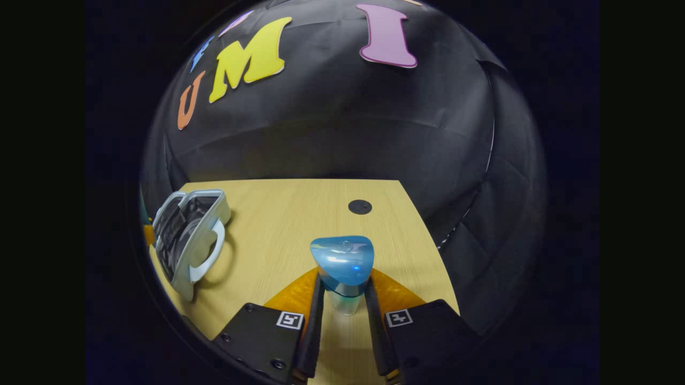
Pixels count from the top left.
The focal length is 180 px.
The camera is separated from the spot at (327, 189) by 0.498 m.
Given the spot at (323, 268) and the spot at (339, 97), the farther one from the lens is the spot at (339, 97).
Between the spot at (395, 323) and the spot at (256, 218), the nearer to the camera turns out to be the spot at (395, 323).
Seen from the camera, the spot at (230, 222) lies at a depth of 0.381 m.
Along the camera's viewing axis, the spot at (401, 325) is 0.062 m out.
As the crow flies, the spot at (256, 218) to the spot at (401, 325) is 0.402 m.
